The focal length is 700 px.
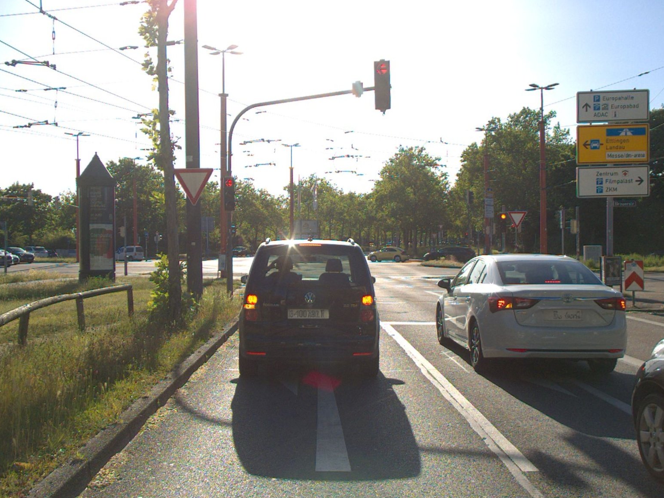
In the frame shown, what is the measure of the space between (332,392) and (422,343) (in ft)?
13.7

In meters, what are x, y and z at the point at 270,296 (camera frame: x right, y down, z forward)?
(-0.71, 0.52, 8.03)

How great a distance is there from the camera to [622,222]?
73133 millimetres

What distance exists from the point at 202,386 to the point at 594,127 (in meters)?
18.5

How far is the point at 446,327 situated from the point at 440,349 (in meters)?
0.56

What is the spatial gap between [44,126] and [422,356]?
54.0 ft

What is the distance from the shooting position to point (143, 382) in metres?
7.13

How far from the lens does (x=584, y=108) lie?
22.6 meters

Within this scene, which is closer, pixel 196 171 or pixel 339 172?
pixel 196 171

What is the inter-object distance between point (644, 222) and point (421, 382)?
65.5 m

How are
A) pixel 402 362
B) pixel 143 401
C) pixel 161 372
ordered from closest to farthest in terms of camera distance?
pixel 143 401
pixel 161 372
pixel 402 362

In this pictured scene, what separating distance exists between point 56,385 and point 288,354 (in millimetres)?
2683

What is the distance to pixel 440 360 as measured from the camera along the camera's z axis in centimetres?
970

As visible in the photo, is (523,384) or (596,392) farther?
(523,384)

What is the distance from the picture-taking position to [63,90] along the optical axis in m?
21.5

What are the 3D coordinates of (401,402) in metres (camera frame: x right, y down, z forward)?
(0.70, 1.47, 7.04)

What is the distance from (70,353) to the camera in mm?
7559

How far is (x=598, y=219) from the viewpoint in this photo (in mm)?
69437

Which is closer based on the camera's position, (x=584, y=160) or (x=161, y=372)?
(x=161, y=372)

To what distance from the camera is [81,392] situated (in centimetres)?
648

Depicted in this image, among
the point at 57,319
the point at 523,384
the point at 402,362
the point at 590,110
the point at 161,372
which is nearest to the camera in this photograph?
the point at 161,372

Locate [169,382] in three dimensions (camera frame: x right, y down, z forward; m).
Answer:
(-1.71, 1.34, 7.27)

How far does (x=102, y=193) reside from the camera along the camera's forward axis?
2962 cm
